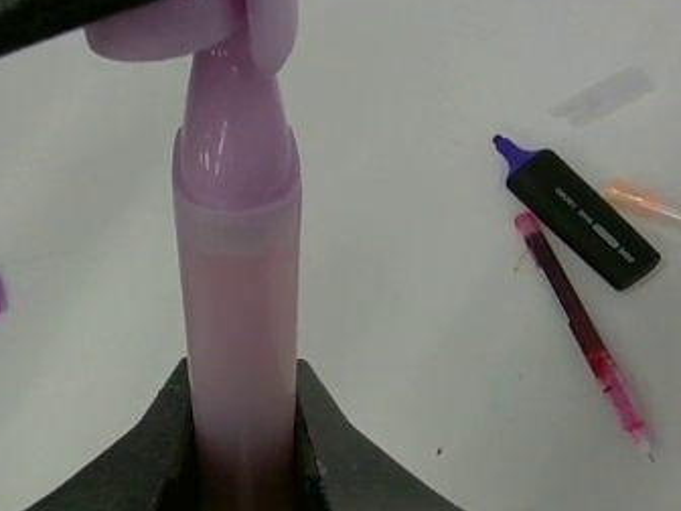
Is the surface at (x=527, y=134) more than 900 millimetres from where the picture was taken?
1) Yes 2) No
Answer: 2) No
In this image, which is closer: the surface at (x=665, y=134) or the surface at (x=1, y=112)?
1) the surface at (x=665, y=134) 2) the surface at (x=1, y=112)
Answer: 1) the surface at (x=665, y=134)
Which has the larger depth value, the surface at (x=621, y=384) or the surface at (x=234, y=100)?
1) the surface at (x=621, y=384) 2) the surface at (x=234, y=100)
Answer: 1) the surface at (x=621, y=384)
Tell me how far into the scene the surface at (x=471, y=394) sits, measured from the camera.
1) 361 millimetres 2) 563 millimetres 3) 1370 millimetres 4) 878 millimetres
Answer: 1) 361 millimetres
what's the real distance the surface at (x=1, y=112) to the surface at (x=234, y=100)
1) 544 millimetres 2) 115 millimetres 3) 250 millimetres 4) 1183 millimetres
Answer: 1) 544 millimetres
